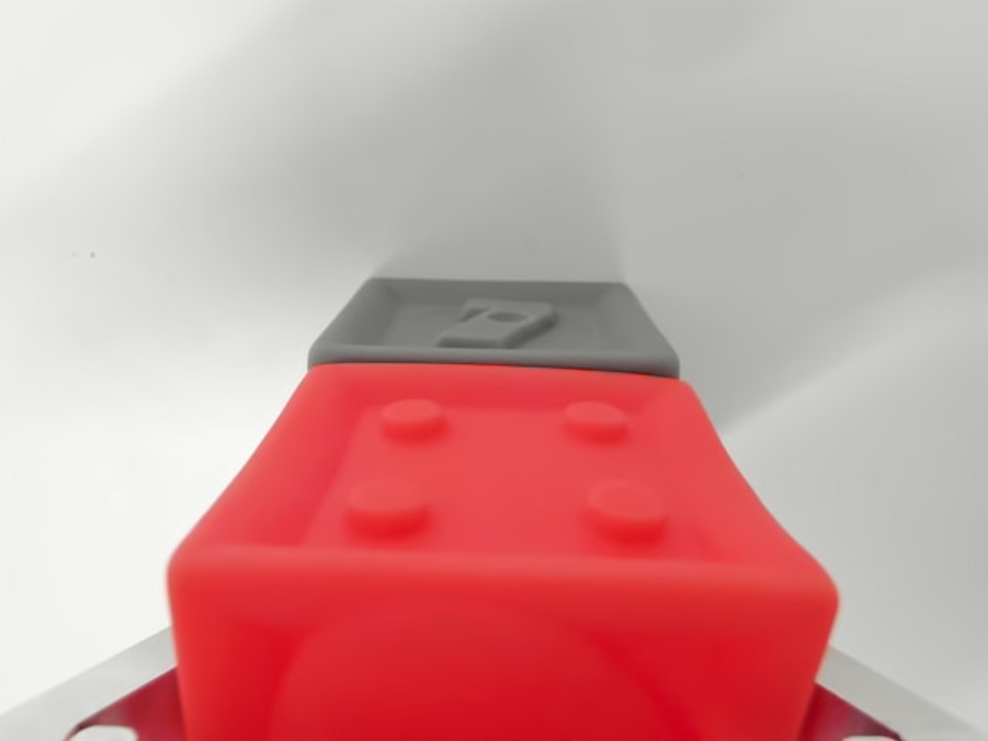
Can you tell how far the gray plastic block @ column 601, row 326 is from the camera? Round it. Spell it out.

Fourteen centimetres

